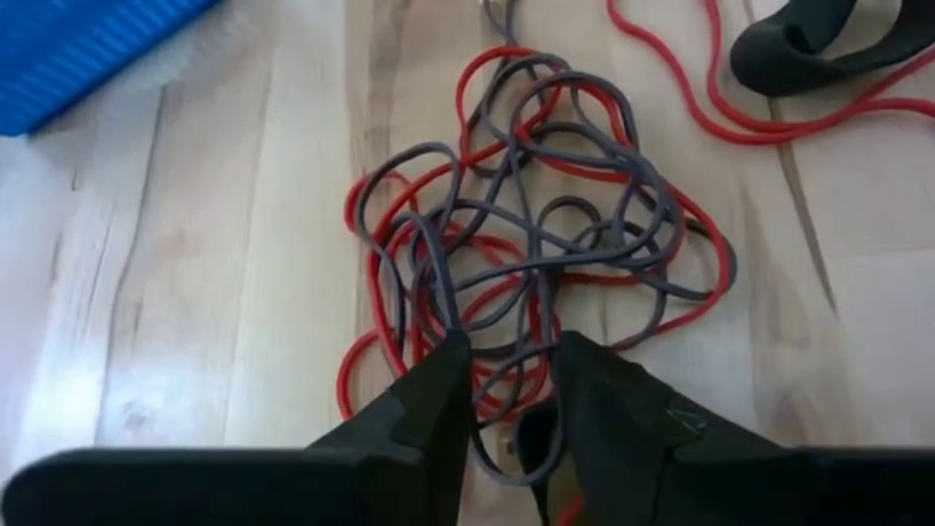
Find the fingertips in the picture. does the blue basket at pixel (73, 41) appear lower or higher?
higher
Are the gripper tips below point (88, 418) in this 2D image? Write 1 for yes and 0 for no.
0
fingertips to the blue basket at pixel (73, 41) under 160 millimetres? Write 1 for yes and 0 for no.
0
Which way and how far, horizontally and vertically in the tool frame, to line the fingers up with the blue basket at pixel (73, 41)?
left by 176 millimetres / up by 77 millimetres
